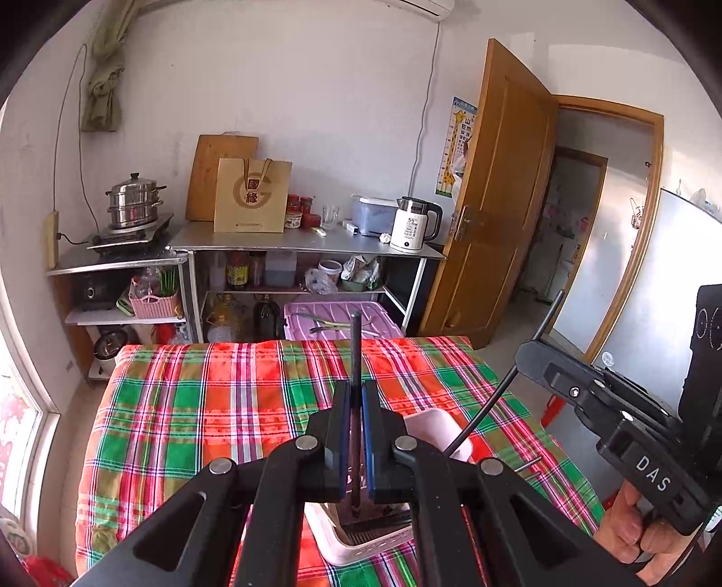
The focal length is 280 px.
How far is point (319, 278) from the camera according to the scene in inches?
56.55

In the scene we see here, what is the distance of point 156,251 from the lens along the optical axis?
0.819 metres

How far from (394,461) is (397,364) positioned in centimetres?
47.2

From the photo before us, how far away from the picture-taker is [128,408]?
0.298 metres

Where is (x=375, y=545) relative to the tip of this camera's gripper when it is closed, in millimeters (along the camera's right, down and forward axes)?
(16, 179, 63)

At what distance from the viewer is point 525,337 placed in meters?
2.313

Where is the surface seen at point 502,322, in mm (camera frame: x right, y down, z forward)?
(1419, 58, 2473)

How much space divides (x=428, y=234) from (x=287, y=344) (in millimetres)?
925

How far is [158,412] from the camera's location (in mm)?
318

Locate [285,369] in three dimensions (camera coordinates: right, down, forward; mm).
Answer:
(-126, 92, 467)

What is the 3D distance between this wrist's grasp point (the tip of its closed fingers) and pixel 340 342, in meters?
0.445

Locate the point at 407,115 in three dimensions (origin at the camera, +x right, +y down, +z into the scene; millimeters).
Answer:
(277, -1124, 1238)

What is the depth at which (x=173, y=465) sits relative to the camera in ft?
0.851

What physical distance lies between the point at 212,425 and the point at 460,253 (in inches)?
51.44

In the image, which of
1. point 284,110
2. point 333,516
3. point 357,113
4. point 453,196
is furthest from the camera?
point 453,196

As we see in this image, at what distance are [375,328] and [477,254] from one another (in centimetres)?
68.3

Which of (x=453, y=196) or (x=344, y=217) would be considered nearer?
(x=344, y=217)

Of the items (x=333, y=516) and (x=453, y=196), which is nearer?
(x=333, y=516)

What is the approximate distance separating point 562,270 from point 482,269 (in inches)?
106.43

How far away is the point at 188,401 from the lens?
35.4 centimetres

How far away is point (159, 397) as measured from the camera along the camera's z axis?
13.41 inches

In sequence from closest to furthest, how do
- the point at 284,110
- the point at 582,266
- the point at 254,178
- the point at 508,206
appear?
1. the point at 254,178
2. the point at 284,110
3. the point at 508,206
4. the point at 582,266

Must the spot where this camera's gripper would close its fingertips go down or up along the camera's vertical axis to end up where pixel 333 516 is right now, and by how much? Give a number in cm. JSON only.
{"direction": "down", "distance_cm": 12.4}

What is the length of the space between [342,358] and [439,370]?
199mm

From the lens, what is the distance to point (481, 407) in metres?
0.467

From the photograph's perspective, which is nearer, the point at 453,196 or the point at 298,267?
the point at 298,267

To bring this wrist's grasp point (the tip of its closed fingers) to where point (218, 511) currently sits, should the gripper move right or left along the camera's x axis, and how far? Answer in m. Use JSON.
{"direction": "left", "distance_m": 0.033}
